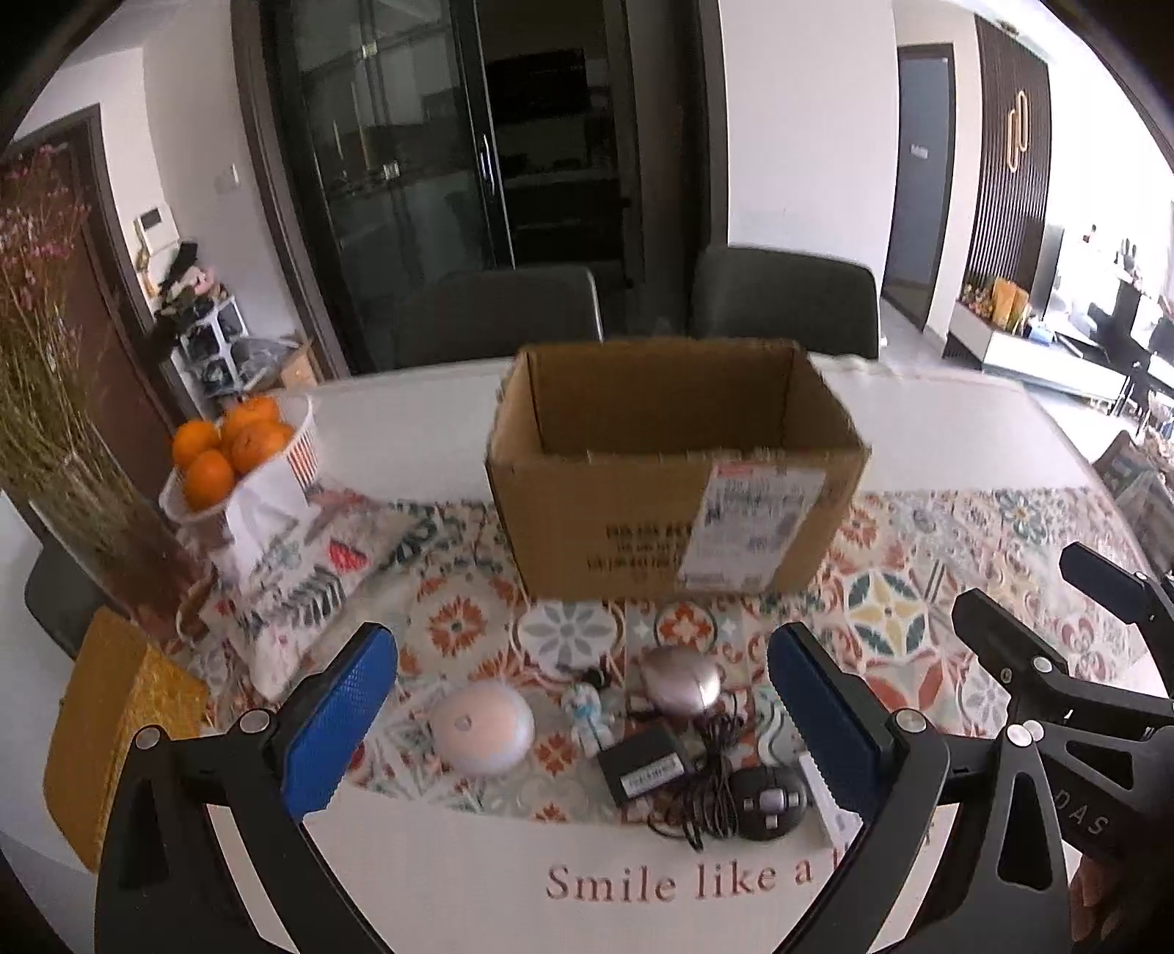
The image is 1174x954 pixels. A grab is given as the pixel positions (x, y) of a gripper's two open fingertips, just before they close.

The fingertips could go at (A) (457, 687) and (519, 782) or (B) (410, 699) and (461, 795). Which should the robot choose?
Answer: A

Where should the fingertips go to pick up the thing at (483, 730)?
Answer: [[445, 775], [528, 689]]

